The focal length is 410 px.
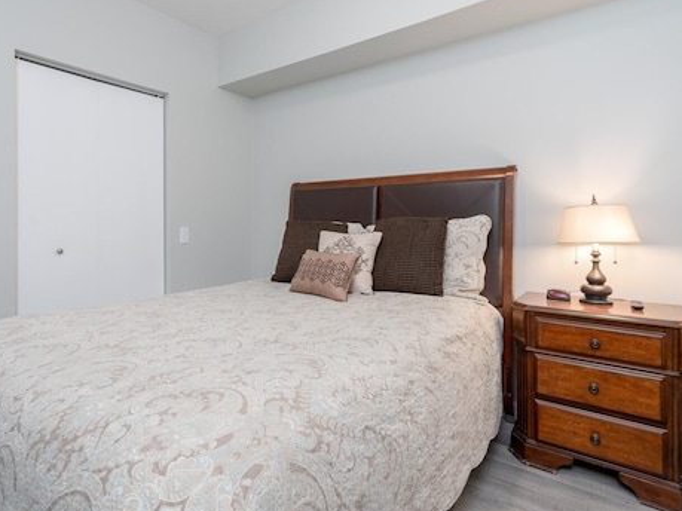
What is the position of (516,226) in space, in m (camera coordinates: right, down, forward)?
(1.02, -0.18, 2.51)

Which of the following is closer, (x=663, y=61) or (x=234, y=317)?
(x=234, y=317)

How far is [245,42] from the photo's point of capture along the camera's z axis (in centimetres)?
314

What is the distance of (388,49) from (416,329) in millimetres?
1960

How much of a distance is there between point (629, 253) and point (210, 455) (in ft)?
7.57

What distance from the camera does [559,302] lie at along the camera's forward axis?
2.10 metres

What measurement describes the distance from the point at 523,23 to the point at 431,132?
0.79m

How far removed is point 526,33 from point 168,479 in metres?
2.77

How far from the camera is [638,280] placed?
2.23 metres

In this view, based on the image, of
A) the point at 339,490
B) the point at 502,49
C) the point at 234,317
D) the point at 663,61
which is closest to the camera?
the point at 339,490

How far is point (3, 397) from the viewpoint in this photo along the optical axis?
98 centimetres

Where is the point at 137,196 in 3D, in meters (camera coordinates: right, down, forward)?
(-1.49, -0.43, 2.90)

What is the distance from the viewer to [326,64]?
2.92 metres

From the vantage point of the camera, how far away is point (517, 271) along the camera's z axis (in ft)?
8.28

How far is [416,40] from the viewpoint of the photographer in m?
2.58

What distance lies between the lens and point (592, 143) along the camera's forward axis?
2286 mm

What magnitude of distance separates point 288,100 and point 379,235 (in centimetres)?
167

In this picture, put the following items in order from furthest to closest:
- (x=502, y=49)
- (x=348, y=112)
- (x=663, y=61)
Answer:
(x=348, y=112) → (x=502, y=49) → (x=663, y=61)

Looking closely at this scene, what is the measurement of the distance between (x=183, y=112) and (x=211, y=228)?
0.95 metres

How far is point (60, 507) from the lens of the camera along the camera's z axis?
741 mm

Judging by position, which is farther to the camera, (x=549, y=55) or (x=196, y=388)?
(x=549, y=55)

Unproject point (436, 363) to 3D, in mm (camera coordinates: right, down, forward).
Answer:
(325, 371, 1498)
